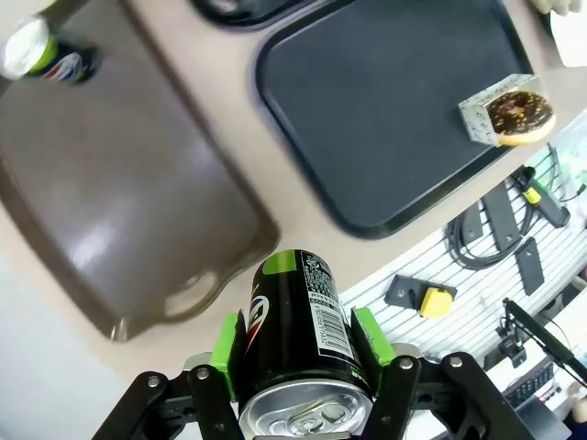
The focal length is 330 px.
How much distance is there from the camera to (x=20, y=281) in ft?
1.181

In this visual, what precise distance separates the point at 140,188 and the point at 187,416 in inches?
11.98

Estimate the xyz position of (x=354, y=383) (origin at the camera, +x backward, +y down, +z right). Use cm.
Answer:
(-10.1, 4.8, 1.8)

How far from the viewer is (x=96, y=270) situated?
0.370 m

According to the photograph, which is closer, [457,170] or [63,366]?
[457,170]

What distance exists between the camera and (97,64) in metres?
0.281

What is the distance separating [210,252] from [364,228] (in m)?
0.186

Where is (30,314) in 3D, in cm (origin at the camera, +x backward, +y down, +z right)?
(-38.2, 12.1, -41.7)

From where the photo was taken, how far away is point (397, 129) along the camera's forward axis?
13.92 inches

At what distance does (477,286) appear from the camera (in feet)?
2.124

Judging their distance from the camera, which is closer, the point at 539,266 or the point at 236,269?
the point at 236,269

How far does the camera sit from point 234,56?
0.304 metres

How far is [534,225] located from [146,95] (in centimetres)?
75.5

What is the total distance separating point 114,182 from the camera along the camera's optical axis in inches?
13.12

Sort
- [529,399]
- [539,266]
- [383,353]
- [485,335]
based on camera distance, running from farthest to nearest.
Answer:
[529,399], [485,335], [539,266], [383,353]

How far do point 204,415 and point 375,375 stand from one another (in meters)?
0.060

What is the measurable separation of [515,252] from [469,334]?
223mm

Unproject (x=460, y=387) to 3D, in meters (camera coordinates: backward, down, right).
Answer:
(-0.088, 0.047, 0.051)

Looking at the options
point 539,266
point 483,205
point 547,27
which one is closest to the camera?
point 547,27

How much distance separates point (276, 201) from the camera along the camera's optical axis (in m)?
0.368

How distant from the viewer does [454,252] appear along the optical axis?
59.5 cm

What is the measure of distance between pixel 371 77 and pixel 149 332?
0.429 meters
